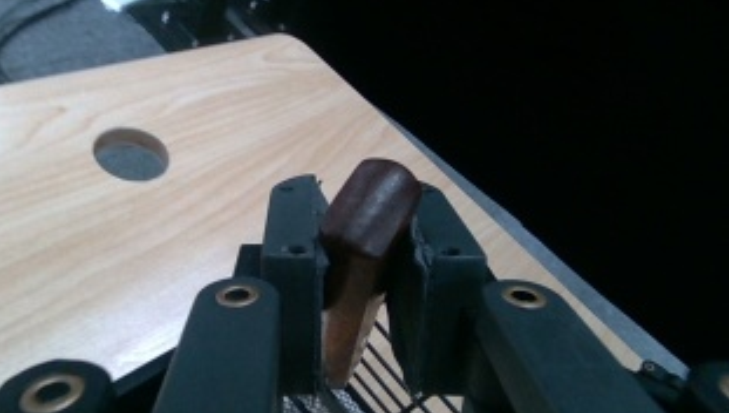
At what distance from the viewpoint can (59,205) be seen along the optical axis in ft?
0.924

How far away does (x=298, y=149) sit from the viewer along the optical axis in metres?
0.417

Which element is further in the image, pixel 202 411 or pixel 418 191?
pixel 418 191

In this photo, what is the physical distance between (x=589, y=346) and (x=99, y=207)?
11.63 inches

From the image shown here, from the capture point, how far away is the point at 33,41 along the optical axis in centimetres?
121.7

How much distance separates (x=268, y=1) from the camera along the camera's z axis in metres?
1.557

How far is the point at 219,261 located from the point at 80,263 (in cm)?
7.9

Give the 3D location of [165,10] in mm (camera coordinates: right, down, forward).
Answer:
(-616, -605, 1534)

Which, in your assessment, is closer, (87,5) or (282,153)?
(282,153)

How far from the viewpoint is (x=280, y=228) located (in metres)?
0.090

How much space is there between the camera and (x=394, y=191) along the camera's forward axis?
0.093m

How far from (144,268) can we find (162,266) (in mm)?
11

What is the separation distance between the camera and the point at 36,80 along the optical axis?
0.333 meters

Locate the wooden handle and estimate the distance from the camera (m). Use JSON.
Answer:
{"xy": [362, 242], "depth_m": 0.088}

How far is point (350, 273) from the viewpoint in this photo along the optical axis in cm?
9.1

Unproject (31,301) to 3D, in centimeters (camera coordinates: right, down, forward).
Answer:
(-16.9, 4.8, 24.0)

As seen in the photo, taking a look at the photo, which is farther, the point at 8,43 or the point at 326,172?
the point at 8,43

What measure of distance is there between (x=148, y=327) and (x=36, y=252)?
2.90 inches
